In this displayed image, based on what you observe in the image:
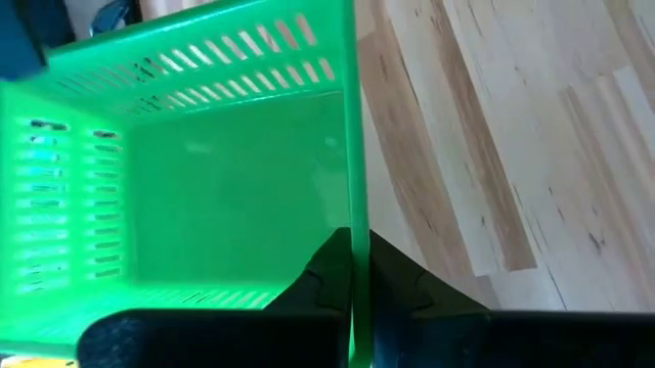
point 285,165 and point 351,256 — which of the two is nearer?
point 351,256

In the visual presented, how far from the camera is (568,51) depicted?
0.22 m

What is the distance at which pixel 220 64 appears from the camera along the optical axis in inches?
6.38

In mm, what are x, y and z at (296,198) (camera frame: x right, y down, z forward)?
(-19, 6, 184)

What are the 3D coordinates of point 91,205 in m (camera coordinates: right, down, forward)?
(-0.149, 0.012, 0.206)

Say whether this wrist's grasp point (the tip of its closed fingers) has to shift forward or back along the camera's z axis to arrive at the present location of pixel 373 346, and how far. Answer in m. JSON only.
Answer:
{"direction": "back", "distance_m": 0.026}

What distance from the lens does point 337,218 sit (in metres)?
0.17

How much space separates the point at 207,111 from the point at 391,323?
7.12 inches

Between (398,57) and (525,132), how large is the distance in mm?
122

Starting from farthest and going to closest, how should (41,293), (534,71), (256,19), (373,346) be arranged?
(534,71), (41,293), (256,19), (373,346)

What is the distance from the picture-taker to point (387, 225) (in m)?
0.30

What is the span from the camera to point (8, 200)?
0.567ft

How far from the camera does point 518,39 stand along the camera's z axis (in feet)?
0.78

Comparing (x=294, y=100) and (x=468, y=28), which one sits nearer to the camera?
(x=294, y=100)

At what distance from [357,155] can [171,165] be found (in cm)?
16.3

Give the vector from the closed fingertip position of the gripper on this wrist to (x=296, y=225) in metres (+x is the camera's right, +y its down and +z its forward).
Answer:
(-0.029, 0.002, 0.073)

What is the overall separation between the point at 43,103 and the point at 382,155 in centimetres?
24.0

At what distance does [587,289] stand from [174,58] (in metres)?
0.28

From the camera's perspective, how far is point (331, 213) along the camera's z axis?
0.18 metres

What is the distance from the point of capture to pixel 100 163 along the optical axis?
0.695 ft

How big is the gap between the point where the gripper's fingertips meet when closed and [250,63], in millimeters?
107

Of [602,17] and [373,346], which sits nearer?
[373,346]

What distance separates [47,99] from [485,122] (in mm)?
288

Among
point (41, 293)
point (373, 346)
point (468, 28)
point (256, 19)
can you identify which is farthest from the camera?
point (468, 28)

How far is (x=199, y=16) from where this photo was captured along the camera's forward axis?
132 mm

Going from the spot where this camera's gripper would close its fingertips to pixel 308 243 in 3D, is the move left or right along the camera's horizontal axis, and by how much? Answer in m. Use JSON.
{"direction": "left", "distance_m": 0.022}

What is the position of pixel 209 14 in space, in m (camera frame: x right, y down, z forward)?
(-0.048, -0.068, 0.130)
